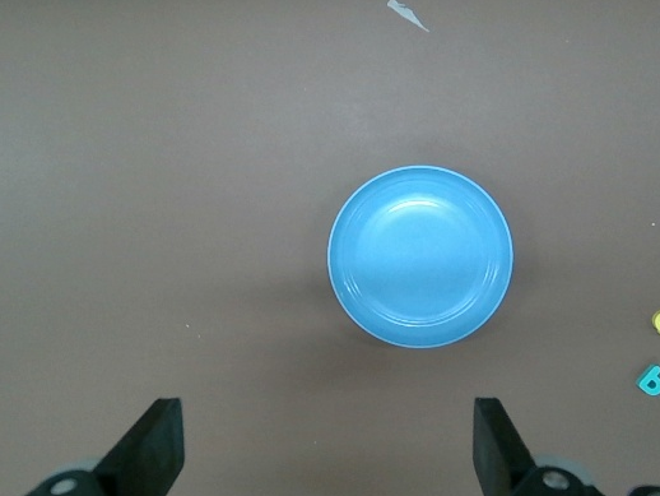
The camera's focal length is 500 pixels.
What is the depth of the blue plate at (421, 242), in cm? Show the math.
Actual size ≈ 19.8 cm
Opposite edges: (328, 256), (512, 256)
Size in the image = 512 − 328 = 184 px
Depth = focal length × actual size ÷ size in the image = 500 × 19.8 ÷ 184 = 53.8 cm
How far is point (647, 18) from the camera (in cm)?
52.3
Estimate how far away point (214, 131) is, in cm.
55.5
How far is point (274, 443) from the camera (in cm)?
58.1
